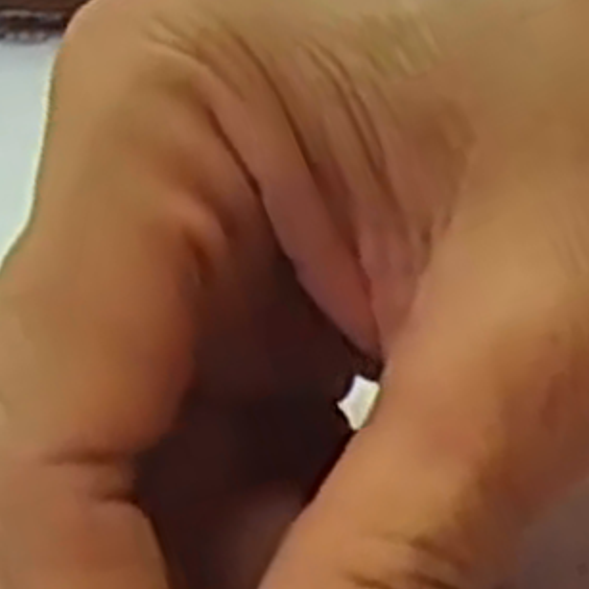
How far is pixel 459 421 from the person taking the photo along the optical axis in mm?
159

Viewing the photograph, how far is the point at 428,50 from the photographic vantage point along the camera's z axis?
0.169m

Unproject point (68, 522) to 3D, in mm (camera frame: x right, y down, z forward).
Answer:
(-23, 24, 158)

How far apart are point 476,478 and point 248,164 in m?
0.041

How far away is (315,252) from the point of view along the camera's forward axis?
0.169 metres

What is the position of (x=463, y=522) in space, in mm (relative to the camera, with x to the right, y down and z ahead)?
(17, 24, 159)

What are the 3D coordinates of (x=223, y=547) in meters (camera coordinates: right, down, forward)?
(-0.009, 0.031, 0.191)

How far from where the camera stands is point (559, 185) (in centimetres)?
16.5

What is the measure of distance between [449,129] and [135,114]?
3.4 cm

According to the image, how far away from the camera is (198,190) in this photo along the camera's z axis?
16.2 centimetres

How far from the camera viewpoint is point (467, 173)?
0.545 ft

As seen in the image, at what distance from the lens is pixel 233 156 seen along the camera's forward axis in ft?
0.535

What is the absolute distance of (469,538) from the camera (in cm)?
16.0

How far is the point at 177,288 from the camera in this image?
16.2 cm

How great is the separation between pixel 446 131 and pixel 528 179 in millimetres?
10

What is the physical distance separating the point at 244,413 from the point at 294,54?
0.056 meters
